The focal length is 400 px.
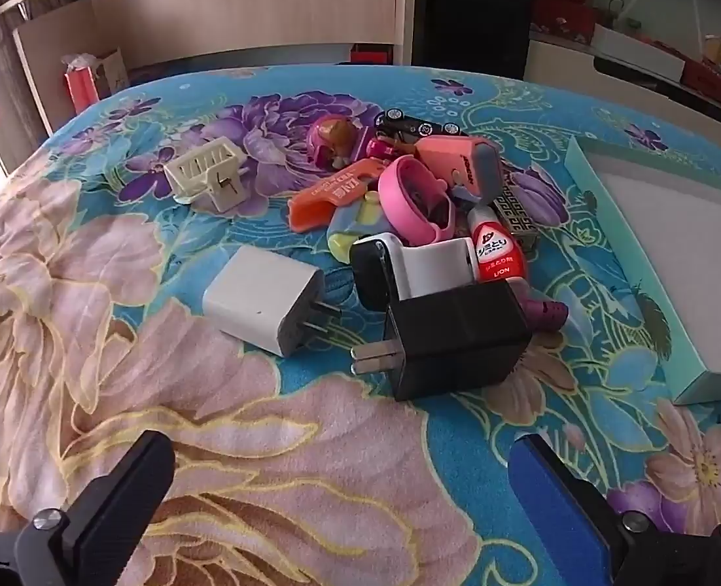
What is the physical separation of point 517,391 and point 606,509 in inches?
4.10

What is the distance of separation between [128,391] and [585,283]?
0.25 metres

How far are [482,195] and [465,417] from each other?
126 mm

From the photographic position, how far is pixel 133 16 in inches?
43.54

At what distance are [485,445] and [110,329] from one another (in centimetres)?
19.0

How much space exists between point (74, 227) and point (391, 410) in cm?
25.1

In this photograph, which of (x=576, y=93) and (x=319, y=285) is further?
(x=576, y=93)

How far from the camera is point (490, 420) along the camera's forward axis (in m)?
0.16

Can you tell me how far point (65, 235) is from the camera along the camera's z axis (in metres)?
0.23

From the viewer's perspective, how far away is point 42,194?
257 mm

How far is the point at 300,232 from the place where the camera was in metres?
0.23

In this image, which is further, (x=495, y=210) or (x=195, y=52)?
(x=195, y=52)

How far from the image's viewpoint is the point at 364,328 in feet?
0.61

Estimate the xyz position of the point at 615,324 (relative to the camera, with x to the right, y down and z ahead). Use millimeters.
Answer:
(142, 15, 191)

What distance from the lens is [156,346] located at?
17.5cm

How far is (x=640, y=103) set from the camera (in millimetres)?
1143

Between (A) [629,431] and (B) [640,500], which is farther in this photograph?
(A) [629,431]

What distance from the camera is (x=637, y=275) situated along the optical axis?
199 mm

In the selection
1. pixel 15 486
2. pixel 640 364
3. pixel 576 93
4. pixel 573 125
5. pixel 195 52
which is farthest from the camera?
pixel 195 52

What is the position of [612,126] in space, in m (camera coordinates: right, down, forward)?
(0.293, -0.197, 0.372)

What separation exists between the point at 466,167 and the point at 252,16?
1.42 meters

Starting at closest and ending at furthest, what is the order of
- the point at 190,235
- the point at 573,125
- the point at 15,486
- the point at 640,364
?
the point at 15,486
the point at 640,364
the point at 190,235
the point at 573,125

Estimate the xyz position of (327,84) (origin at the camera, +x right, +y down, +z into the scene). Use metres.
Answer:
(-0.034, -0.231, 0.399)
